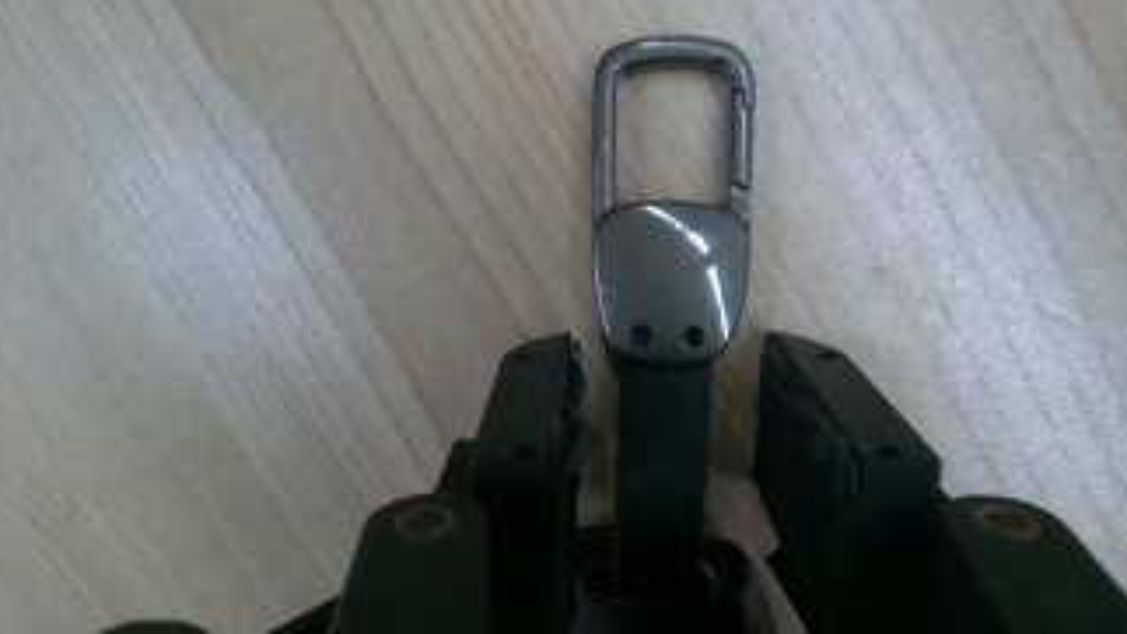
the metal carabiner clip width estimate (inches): 0.8
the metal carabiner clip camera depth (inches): 3.5
